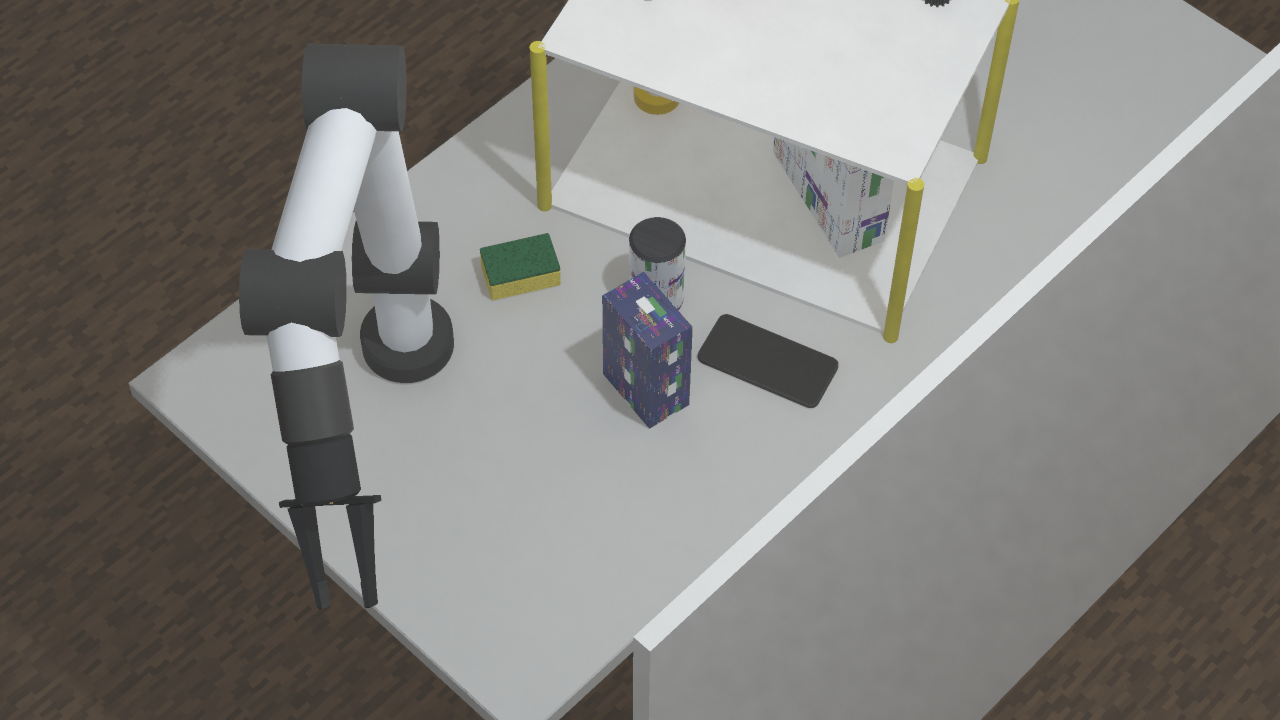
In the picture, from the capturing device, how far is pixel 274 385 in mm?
2225

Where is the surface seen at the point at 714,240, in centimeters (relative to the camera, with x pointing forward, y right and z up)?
(286.2, 9.1, 14.6)

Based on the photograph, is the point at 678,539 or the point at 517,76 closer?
the point at 678,539

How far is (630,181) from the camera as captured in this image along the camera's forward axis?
2913 mm

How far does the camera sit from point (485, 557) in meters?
2.621

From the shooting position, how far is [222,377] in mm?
2754

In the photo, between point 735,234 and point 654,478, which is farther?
point 735,234

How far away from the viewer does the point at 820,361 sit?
9.061 feet

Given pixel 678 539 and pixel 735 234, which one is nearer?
pixel 678 539

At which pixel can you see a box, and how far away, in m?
(646, 349), 2.593 m

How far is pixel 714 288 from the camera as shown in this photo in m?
2.831

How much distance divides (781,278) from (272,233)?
1.149 metres

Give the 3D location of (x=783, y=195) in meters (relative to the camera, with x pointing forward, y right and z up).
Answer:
(2.902, 0.177, 0.203)

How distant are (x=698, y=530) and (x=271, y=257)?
66.5 cm

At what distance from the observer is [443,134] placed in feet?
12.503

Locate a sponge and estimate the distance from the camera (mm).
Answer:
[520, 266], 2803 mm

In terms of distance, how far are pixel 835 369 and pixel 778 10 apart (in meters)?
0.423

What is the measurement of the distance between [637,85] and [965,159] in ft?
1.683

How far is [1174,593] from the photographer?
3345 millimetres
